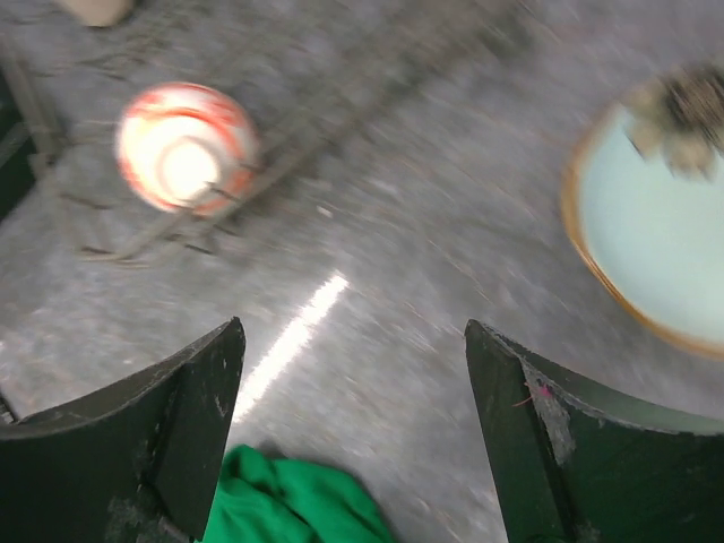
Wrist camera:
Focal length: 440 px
**Determine whether the bowl seen at (187, 141) is within 6 inches of the end-effector fingertips. Answer yes or no.**
no

